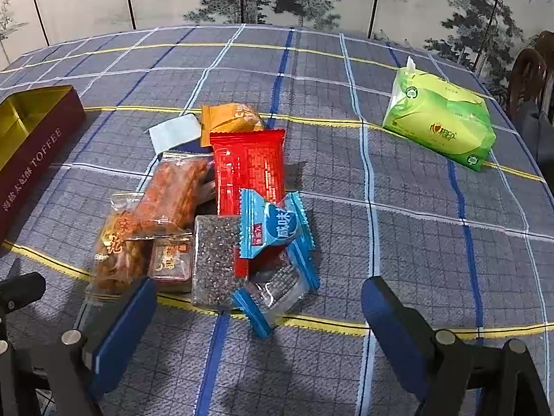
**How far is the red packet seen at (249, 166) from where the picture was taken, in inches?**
8.6 in

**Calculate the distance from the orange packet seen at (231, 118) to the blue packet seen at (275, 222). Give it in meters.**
0.128 m

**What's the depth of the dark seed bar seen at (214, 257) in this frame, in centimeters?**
17.2 cm

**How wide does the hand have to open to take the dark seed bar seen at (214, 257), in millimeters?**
25 mm

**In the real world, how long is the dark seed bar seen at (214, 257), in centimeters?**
5.8 cm

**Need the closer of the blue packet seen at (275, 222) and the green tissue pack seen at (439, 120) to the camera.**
the blue packet

